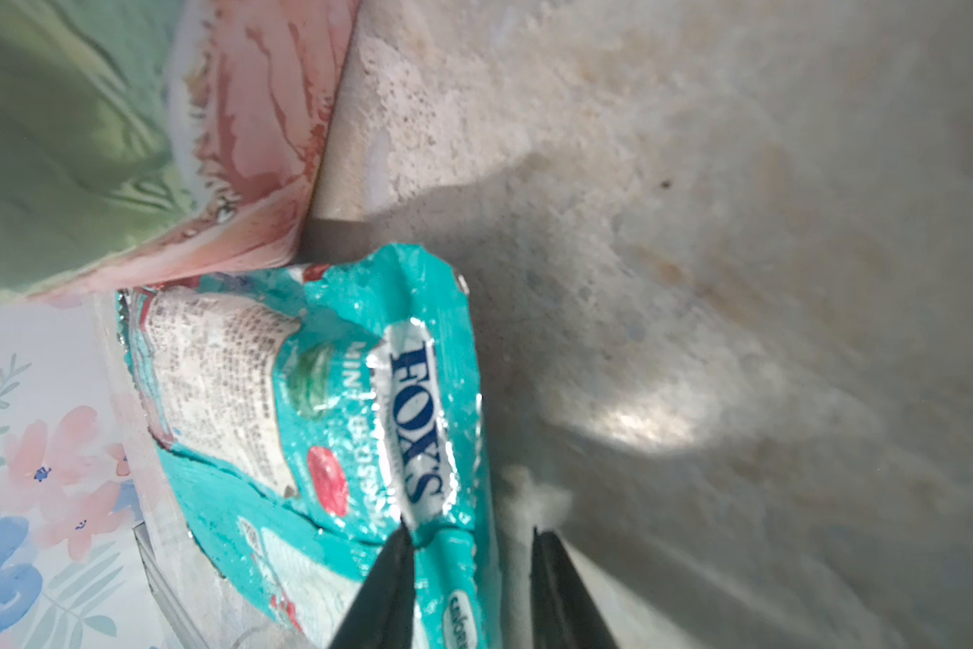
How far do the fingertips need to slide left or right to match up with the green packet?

3.0 cm left

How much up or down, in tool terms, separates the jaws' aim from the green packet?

3.0 cm up

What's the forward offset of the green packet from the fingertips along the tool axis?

About 1.4 cm

